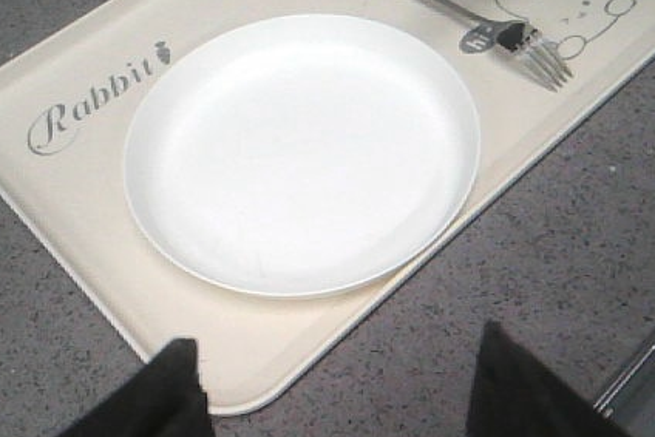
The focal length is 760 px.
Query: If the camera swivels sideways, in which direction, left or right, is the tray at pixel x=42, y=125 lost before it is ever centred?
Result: Right.
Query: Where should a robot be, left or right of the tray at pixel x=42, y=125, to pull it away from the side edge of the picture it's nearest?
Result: Right.
